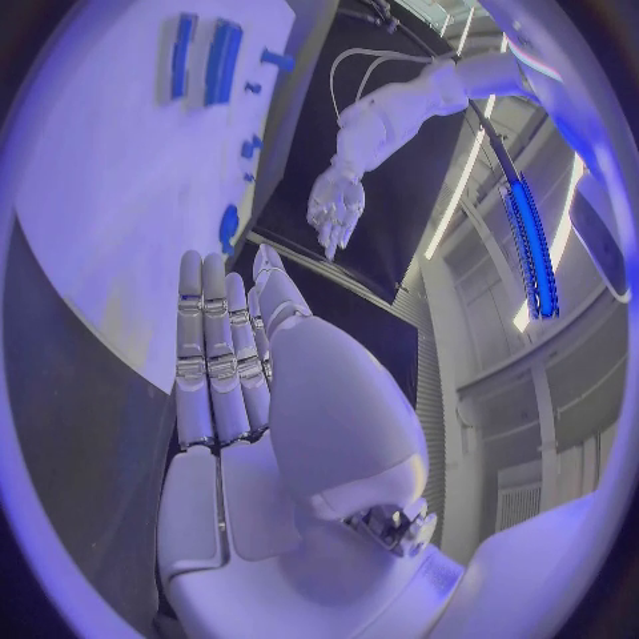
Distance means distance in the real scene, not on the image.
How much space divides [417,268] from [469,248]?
125.4cm

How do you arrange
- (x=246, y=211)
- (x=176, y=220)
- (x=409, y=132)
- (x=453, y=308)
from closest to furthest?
(x=176, y=220)
(x=409, y=132)
(x=246, y=211)
(x=453, y=308)

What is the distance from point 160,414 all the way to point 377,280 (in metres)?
1.26

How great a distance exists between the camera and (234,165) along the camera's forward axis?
22.6 cm

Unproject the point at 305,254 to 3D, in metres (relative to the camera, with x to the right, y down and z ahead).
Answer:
(-0.051, -0.340, 1.162)

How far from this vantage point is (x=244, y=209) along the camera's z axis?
377mm

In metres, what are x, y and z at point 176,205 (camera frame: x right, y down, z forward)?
(-0.135, -0.090, 0.135)

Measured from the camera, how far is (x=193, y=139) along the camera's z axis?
117 millimetres

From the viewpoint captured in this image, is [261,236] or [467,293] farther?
[467,293]

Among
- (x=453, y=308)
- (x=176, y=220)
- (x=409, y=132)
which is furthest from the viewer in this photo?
(x=453, y=308)

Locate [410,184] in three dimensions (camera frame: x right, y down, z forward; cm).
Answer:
(56.5, -62.7, 84.7)

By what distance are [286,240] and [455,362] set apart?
6.643ft

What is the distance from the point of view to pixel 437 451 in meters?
1.19

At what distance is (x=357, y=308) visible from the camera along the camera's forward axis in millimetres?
1168

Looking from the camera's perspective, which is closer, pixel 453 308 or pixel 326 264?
pixel 326 264

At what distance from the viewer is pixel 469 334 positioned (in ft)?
6.38

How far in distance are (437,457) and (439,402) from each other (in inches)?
15.75

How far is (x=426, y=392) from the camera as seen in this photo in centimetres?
130.7

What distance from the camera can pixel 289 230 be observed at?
1.10m

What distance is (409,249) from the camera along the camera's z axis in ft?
3.48

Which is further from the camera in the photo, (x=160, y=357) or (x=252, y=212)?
(x=252, y=212)

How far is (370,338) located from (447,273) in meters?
2.15

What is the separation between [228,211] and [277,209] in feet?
2.81
